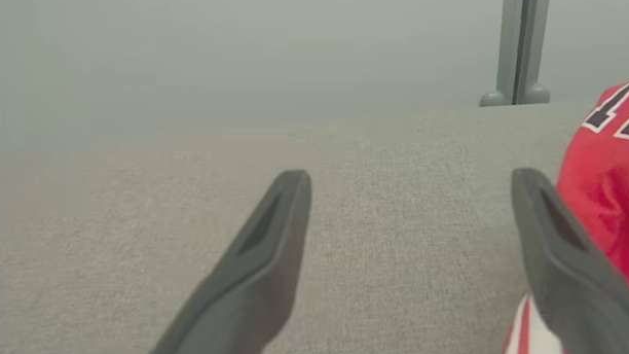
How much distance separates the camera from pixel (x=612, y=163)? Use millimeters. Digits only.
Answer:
172
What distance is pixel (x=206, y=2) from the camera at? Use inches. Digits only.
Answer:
26.4
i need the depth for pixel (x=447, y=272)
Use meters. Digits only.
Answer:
0.254
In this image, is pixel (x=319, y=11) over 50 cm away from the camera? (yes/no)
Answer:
Yes.
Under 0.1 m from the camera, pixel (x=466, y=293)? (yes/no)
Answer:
No.
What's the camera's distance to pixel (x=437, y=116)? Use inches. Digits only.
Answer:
16.2
